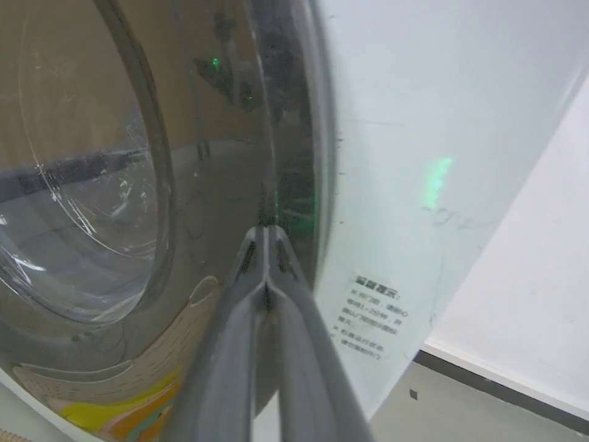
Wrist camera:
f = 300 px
Prompt: Tell me how far into the scene the spot at pixel <360, 187> sits, measured from the camera. Use cm. Just the number.
Response: 13.9

Prompt: Give the pixel coordinates of a white wall.
Response: <564, 258>

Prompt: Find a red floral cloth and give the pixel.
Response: Red floral cloth not visible.

Prompt: camera to the spot at pixel <50, 229> distance pls
Use cm. Just the number.
Response: 27.2

